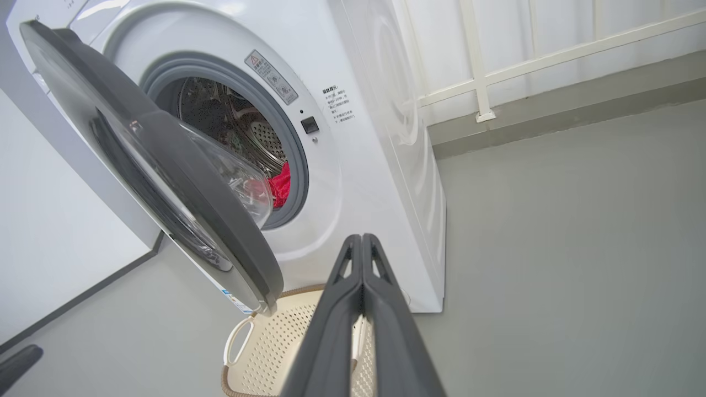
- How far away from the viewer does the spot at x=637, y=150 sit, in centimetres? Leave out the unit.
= 74.4
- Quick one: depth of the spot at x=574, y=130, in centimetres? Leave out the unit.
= 95.2
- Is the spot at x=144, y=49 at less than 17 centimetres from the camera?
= no
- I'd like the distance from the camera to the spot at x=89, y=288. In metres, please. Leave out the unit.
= 1.665
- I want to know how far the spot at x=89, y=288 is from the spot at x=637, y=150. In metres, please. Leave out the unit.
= 2.724
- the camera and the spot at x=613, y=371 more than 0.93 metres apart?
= no
